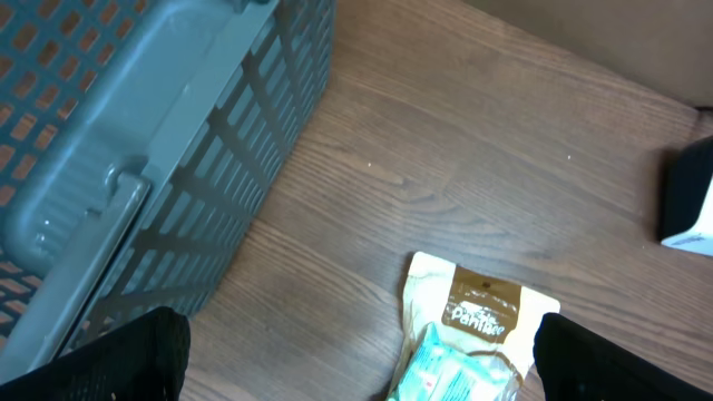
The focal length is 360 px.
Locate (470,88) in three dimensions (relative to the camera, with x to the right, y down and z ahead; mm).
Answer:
(140, -140, 448)

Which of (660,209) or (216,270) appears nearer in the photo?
(216,270)

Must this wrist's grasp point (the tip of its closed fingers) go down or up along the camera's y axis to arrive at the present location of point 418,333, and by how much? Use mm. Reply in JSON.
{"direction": "down", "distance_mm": 99}

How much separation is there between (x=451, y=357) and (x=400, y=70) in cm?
33.2

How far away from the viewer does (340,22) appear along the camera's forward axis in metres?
0.47

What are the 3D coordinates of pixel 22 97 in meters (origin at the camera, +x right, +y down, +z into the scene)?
(-0.327, -0.102, 0.350)

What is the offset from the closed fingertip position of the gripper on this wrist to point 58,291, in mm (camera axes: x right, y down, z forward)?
(-131, 6, 62)

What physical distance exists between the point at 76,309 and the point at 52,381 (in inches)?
4.90

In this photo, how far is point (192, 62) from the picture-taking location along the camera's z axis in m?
0.44

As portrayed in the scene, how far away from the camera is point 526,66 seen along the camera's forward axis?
0.46 meters

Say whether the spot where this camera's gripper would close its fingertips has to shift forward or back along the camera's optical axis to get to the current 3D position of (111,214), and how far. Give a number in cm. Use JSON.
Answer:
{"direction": "forward", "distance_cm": 7.0}

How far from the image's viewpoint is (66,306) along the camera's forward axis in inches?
6.14

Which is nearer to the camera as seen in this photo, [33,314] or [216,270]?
[33,314]

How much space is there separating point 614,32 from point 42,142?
65.6 cm

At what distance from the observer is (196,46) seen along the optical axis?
0.44m

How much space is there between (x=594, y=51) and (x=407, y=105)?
0.808 feet

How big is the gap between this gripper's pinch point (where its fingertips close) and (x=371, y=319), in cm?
31.0

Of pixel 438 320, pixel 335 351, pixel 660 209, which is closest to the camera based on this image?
pixel 438 320

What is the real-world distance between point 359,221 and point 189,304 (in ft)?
0.63

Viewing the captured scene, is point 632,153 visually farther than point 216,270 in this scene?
Yes

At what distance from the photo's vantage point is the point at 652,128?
439 mm

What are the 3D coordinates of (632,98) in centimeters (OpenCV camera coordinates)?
(34.3, -12.9, 44.7)

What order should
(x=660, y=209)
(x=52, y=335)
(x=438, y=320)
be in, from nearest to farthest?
(x=52, y=335), (x=438, y=320), (x=660, y=209)

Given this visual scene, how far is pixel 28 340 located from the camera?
0.15 meters

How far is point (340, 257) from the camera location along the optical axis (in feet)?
1.32

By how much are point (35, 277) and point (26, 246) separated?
3.5 centimetres

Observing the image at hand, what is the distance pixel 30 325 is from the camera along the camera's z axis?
6.08 inches
